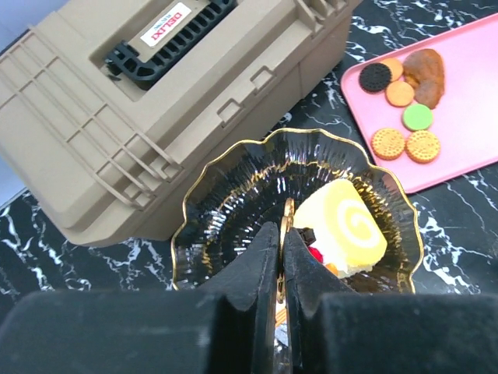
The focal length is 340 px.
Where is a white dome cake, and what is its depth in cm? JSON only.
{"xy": [334, 213], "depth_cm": 20.2}
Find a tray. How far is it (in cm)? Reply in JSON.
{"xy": [487, 128], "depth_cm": 49.4}
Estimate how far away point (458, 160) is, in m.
0.485
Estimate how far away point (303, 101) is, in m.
0.538
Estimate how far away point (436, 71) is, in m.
0.503
